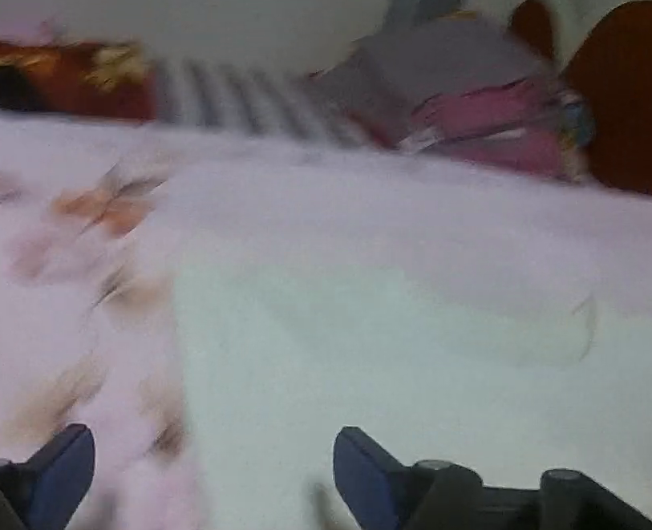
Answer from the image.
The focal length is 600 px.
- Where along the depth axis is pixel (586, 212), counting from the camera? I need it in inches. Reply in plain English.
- It's 21.1 in away.
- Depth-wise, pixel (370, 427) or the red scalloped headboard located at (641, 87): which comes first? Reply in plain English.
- It's pixel (370, 427).
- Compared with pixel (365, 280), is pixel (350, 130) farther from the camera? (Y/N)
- Y.
